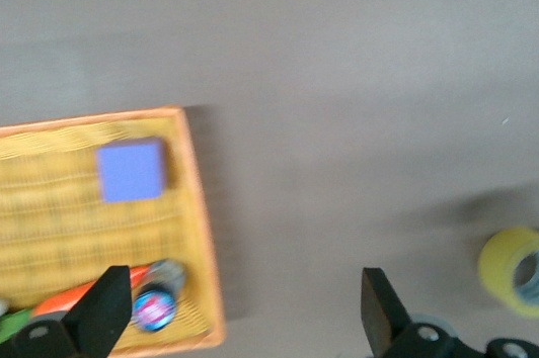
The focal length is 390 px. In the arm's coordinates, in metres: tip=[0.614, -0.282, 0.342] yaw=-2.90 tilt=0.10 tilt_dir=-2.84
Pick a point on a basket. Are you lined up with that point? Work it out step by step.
Basket: at (36, 234)
Where the gripper would land: (235, 170)
Offset right in the image ≈ -0.247 m
Offset up in the image ≈ -0.071 m
Image right, in the arm's axes = (cos(yaw), sin(yaw)) = (cos(-2.90), sin(-2.90)) = (-0.971, -0.239)
Image up, in the arm's axes = (-sin(yaw), cos(yaw)) = (0.239, -0.971)
Move = offset right × image right + offset up × image up = -0.247 × (-0.971, -0.239) + (-0.071) × (0.239, -0.971) = (0.223, 0.128) m
New position = tip + move = (0.614, -0.282) + (0.223, 0.128) = (0.837, -0.154) m
Length of the move = √(0.223² + 0.128²) = 0.257 m
Lined up (within 0.02 m)? 0.257 ≥ 0.02, so no
